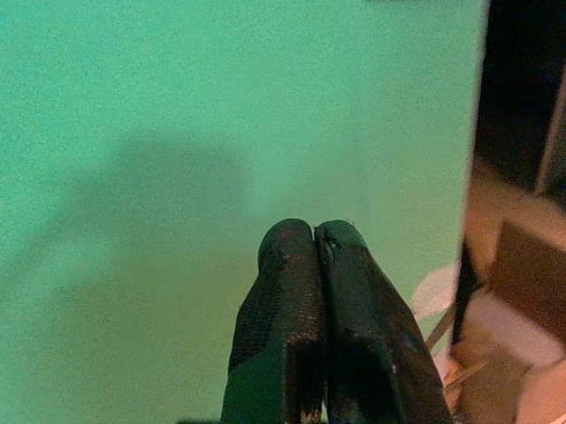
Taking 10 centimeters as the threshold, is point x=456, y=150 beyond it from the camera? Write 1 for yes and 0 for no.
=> 1
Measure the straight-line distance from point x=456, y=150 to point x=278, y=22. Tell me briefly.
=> Best guess: 11.7 centimeters.
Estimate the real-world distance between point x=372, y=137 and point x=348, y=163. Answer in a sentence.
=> It's about 1.5 centimeters.
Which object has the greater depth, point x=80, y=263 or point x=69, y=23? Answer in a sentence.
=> Point x=80, y=263 is farther.
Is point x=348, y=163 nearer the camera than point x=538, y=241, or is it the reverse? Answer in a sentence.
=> That's point x=348, y=163.
